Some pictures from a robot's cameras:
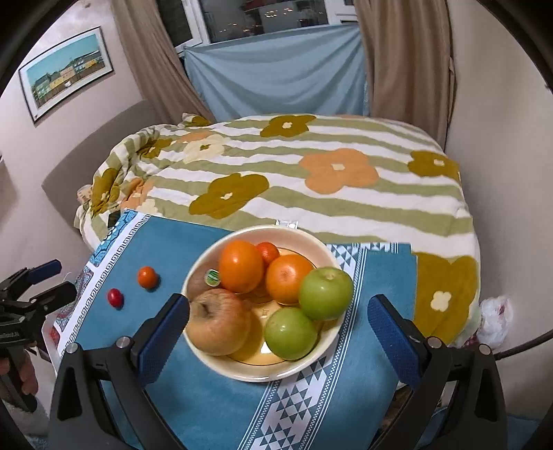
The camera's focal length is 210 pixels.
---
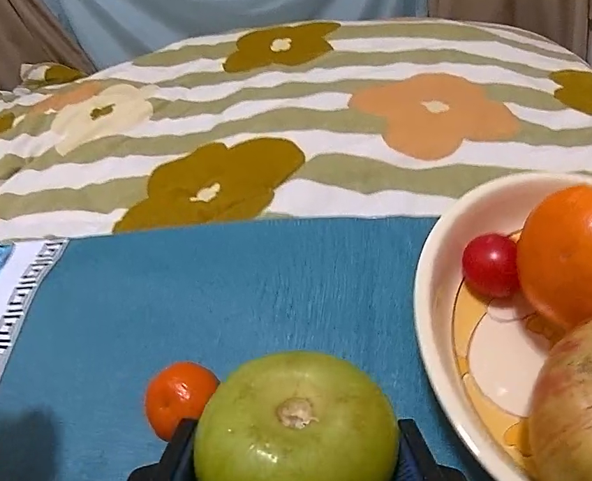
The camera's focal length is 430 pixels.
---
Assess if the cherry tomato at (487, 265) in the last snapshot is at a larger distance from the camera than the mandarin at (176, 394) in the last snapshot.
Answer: Yes.
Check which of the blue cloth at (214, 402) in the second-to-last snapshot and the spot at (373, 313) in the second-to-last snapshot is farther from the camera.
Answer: The blue cloth at (214, 402) in the second-to-last snapshot.
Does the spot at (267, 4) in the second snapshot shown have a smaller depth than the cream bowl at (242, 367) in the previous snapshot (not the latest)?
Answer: No.
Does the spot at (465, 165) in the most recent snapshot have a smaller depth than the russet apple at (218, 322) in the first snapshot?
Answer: No.
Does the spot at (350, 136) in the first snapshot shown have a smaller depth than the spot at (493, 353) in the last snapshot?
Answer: No.
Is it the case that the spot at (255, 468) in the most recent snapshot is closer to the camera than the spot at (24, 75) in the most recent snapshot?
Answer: Yes.
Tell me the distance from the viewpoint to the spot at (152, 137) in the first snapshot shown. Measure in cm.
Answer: ~117.5 cm.
